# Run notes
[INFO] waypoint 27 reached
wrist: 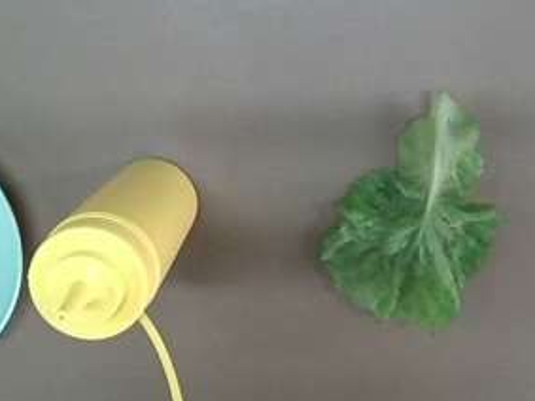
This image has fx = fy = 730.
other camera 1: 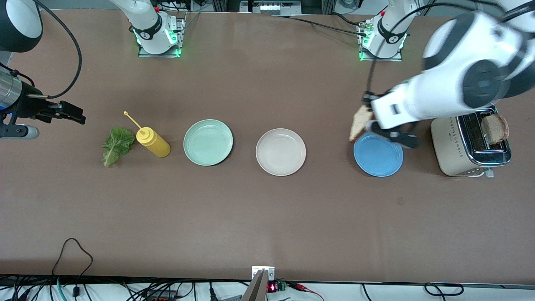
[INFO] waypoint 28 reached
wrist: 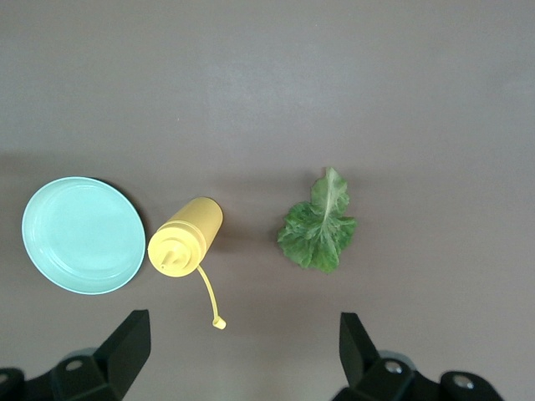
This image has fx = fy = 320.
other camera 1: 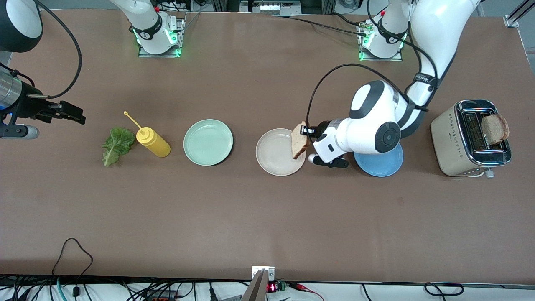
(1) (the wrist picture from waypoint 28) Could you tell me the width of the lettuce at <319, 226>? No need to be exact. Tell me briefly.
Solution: Just about 14 cm.
